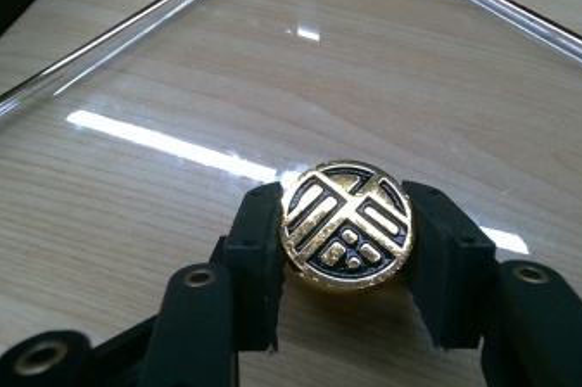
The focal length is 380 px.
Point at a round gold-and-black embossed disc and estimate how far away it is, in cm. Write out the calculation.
Location: (346, 232)
Edge pixels: (347, 161), (347, 287)
Size in the image = 287 - 161 = 126 px
Actual size ≈ 2.9 cm
Depth = focal length * actual size / size in the image = 380 * 2.9 / 126 = 8.7 cm
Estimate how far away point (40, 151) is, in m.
0.135
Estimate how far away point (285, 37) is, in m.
0.158
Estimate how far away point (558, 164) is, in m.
0.128
